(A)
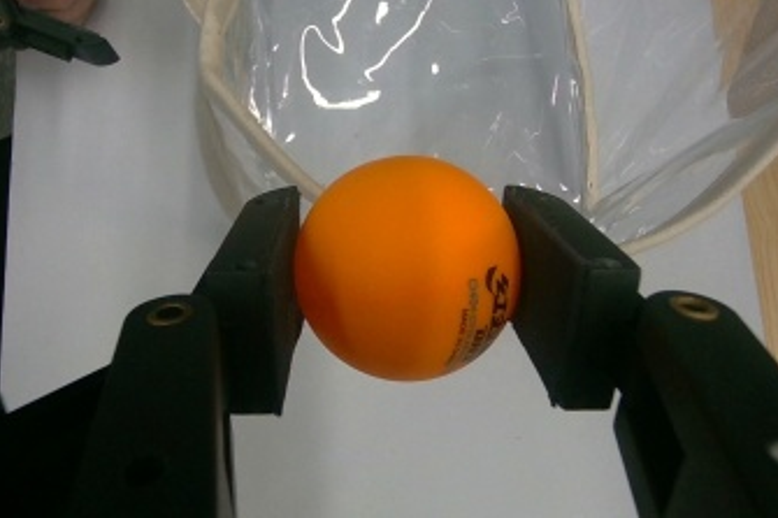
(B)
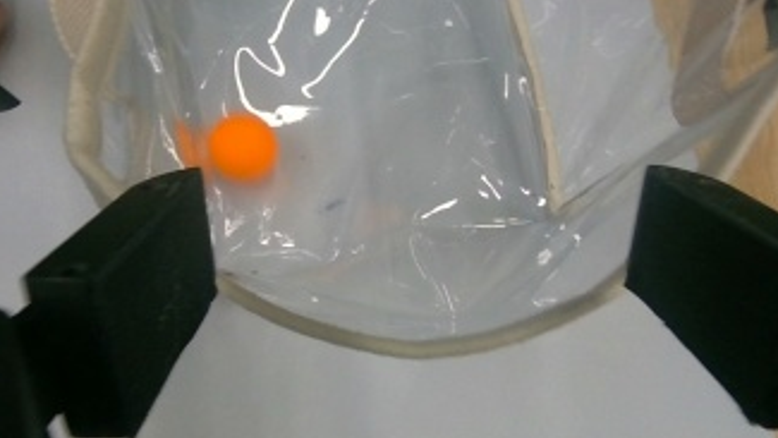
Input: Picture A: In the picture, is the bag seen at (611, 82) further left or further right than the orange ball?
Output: right
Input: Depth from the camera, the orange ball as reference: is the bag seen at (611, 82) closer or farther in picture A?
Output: farther
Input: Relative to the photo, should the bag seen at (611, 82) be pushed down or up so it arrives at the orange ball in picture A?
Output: down
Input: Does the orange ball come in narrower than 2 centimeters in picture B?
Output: no
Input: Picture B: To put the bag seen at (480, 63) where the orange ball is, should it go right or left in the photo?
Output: left
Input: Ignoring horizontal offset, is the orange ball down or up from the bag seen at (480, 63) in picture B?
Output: down
